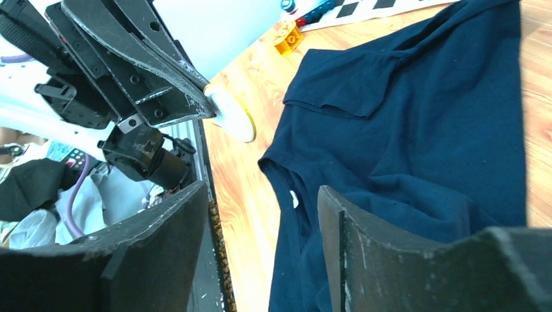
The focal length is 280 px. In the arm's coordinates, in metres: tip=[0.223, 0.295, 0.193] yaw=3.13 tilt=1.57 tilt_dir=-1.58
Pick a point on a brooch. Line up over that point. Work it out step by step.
Brooch: at (233, 114)
Going straight down, the gripper lands at: (367, 272)
Offset right in the image ≈ -0.005 m
Offset up in the image ≈ 0.039 m
Image right, in the arm's axes = (cos(yaw), sin(yaw)) = (cos(3.13), sin(3.13)) = (-1.000, 0.012)
Image up, in the arm's axes = (-sin(yaw), cos(yaw)) = (-0.012, -1.000)
Move = offset right × image right + offset up × image up = -0.005 × (-1.000, 0.012) + 0.039 × (-0.012, -1.000) = (0.005, -0.039) m
Goal = tip + move = (0.223, 0.295) + (0.005, -0.039) = (0.228, 0.256) m
Length of the move = √(0.005² + (-0.039)²) = 0.039 m
Lined up to begin with (within 0.02 m)? 0.039 ≥ 0.02, so no
